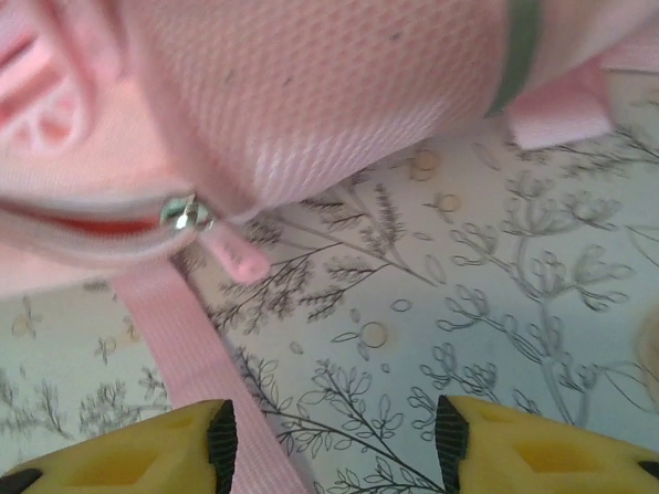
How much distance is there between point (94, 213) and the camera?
0.421 feet

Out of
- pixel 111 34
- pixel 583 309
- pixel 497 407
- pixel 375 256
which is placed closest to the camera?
pixel 497 407

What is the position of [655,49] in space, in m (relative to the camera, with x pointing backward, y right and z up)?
(-0.157, 0.119, 0.072)

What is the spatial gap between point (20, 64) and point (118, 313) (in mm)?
103

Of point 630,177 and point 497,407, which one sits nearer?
point 497,407

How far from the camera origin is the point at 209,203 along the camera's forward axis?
119 mm

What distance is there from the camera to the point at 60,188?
0.394 feet

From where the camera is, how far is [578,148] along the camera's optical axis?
0.152 meters

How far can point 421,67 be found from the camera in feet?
0.326

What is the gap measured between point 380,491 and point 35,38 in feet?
0.504

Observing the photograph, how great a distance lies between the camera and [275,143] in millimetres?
107

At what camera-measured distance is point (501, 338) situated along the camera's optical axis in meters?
0.135

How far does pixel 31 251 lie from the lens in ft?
0.444

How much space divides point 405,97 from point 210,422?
8.3 centimetres

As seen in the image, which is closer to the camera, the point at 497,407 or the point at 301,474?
the point at 497,407

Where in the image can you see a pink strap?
(185, 347)

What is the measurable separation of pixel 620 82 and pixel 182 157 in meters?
0.156

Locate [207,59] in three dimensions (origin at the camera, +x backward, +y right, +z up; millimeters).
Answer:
(-101, -29, 44)
